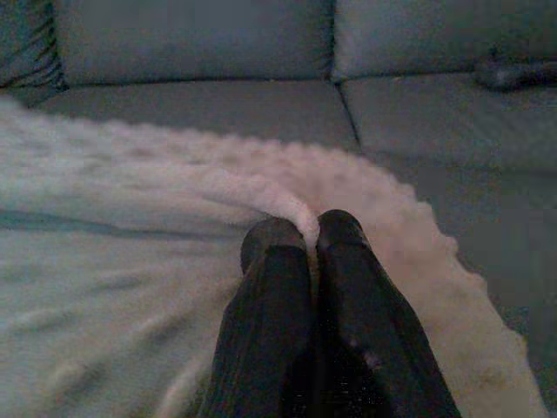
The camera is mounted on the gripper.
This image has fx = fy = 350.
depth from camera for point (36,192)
about 10.5 cm

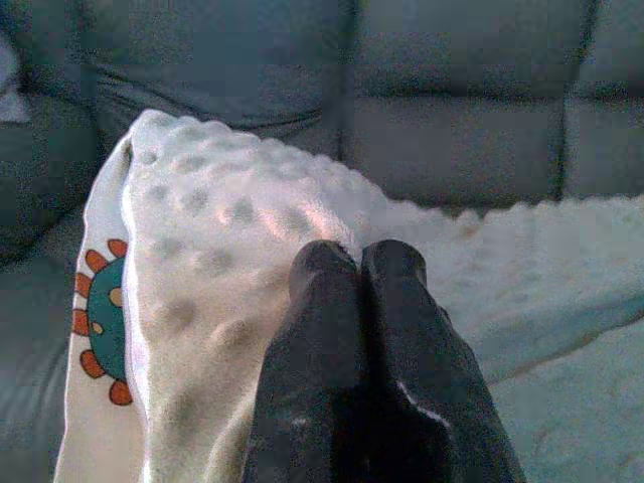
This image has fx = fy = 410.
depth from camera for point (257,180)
about 13.3 cm

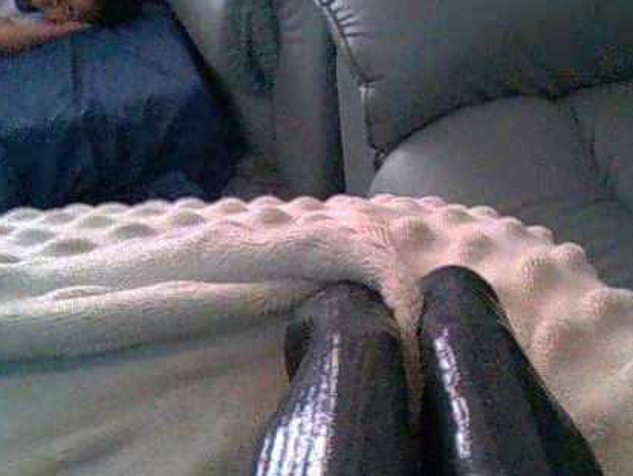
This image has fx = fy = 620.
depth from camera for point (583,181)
about 60.8 cm

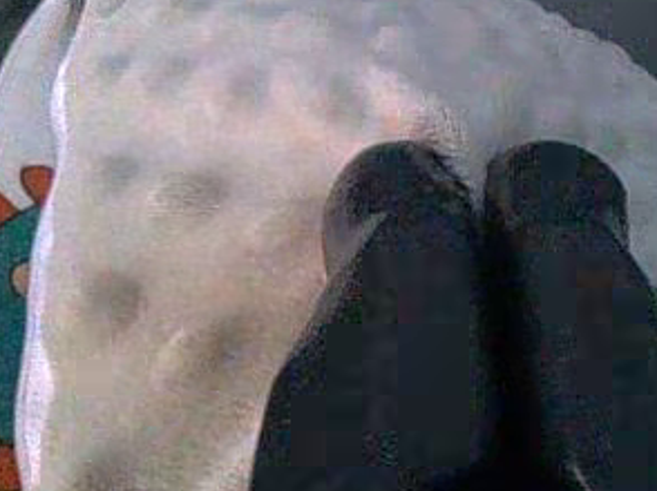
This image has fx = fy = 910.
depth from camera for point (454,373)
about 6.4 cm

